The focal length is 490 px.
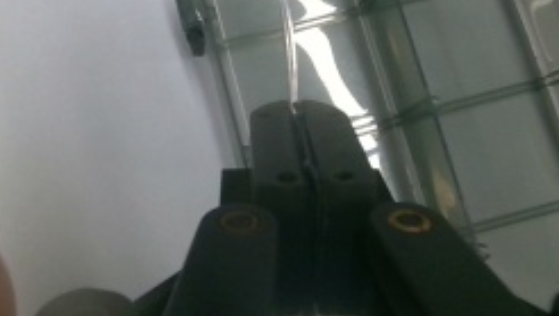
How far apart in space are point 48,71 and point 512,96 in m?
0.190

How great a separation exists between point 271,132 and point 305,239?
2.2 centimetres

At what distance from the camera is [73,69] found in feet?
0.652

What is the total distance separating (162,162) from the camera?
198 millimetres

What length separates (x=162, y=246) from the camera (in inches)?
7.72

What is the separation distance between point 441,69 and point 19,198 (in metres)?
0.179

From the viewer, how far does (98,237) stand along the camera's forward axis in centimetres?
19.6

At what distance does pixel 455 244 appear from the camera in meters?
0.071

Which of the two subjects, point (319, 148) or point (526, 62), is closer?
point (319, 148)

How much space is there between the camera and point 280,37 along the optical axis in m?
0.200

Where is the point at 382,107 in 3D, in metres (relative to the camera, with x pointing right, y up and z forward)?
(0.041, 0.020, 0.199)

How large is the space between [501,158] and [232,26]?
11.9cm

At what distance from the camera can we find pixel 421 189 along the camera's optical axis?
196 mm

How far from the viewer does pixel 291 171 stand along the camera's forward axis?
0.084 m

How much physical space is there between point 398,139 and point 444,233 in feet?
0.421

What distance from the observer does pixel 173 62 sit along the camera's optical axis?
200mm

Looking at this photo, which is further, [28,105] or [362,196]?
[28,105]

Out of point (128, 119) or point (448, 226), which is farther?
point (128, 119)

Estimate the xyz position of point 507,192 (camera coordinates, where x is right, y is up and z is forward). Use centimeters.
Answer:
(8.9, -1.3, 19.9)

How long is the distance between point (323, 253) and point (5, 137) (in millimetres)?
168

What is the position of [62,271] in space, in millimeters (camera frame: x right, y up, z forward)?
(-86, -45, 195)

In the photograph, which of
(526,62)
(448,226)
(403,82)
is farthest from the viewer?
(526,62)

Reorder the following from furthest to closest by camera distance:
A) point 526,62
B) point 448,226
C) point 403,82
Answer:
1. point 526,62
2. point 403,82
3. point 448,226
